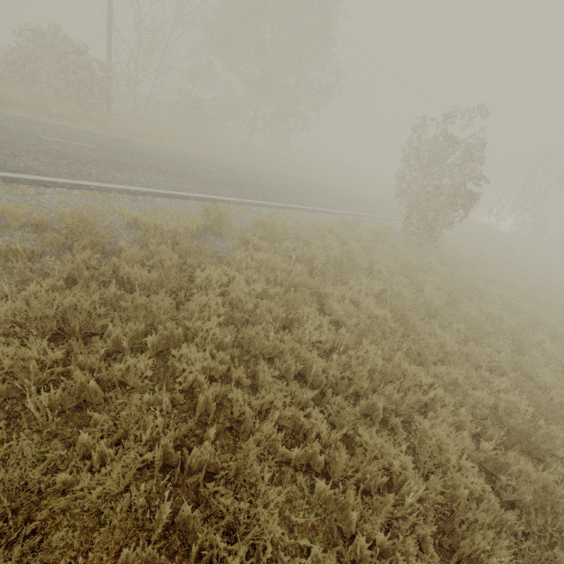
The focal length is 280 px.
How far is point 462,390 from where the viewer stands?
15.3 ft

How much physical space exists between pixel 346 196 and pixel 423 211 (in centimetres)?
734

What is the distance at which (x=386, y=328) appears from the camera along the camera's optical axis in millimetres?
5992

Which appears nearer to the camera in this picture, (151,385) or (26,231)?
(151,385)

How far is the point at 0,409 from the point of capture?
271 cm

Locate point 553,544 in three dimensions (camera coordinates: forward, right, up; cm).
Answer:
(306, 295, -285)

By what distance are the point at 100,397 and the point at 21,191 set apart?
5707 mm

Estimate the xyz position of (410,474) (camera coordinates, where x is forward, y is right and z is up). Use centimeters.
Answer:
(312, 142, -213)

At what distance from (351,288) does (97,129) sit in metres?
14.6

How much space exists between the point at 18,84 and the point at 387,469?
909 inches

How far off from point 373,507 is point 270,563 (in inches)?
45.0

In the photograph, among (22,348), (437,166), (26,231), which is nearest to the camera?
(22,348)

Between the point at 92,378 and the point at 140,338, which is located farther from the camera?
the point at 140,338

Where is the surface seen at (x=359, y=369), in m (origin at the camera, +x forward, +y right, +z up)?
(4.05, 1.11, -1.26)

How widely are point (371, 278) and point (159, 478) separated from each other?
7.39 m

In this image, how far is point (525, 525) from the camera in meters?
3.41

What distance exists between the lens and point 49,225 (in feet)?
16.7

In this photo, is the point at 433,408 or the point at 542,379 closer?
the point at 433,408

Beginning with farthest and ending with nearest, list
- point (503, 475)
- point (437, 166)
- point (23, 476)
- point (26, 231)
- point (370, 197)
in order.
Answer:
point (370, 197) → point (437, 166) → point (26, 231) → point (503, 475) → point (23, 476)

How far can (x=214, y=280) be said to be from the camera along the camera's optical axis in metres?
4.84

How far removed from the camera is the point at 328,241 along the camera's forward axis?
8.58 metres

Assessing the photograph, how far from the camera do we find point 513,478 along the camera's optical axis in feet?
11.5
